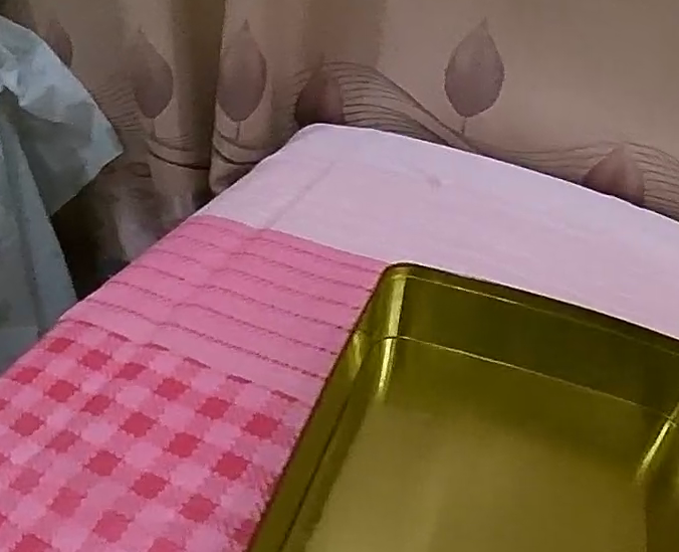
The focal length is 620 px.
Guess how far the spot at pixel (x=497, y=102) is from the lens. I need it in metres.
0.536

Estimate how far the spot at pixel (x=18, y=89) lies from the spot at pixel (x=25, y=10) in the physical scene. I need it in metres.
0.116

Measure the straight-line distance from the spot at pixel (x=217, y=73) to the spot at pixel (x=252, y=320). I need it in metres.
0.285

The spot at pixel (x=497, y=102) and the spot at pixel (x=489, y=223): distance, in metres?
0.148

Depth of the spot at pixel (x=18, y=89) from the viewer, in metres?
0.679

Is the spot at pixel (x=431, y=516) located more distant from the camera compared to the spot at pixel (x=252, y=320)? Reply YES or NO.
NO.

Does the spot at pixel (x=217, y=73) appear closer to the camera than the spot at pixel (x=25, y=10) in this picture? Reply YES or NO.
YES.

